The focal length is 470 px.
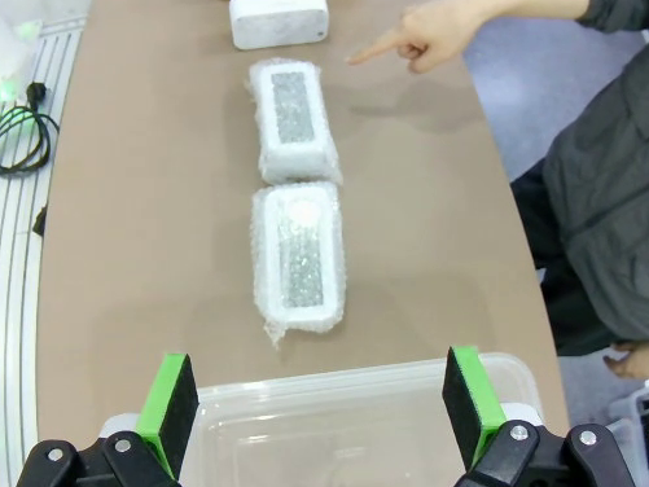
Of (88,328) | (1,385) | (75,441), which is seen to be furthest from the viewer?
(1,385)

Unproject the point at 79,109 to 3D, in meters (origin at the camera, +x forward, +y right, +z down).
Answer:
(0.596, -0.351, -0.190)

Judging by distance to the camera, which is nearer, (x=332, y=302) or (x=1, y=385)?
(x=332, y=302)

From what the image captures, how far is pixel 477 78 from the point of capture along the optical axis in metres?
1.861

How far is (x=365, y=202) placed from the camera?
0.559 m

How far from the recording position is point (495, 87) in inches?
72.79

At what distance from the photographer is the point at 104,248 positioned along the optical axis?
0.521 meters

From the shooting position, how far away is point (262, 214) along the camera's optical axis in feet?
1.569

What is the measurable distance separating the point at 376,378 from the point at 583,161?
1.503ft

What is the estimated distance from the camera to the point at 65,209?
53.7 cm

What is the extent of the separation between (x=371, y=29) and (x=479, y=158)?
0.268 meters

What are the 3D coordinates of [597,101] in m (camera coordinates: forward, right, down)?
(0.579, 0.394, -0.200)

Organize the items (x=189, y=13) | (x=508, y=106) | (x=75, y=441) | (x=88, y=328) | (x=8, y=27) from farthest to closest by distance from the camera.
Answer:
(x=508, y=106) → (x=8, y=27) → (x=189, y=13) → (x=88, y=328) → (x=75, y=441)

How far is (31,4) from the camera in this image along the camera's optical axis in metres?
1.648

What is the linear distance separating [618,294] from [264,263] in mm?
490

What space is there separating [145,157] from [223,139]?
104 millimetres

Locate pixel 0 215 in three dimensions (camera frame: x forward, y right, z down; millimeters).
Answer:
(669, -548, -43)

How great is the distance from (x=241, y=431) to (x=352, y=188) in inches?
12.06

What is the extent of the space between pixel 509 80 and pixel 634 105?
1534 millimetres

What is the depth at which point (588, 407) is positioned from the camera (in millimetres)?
1361

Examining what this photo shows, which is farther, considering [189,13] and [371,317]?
[189,13]

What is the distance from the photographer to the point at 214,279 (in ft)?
1.688

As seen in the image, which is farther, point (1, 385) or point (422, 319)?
point (1, 385)
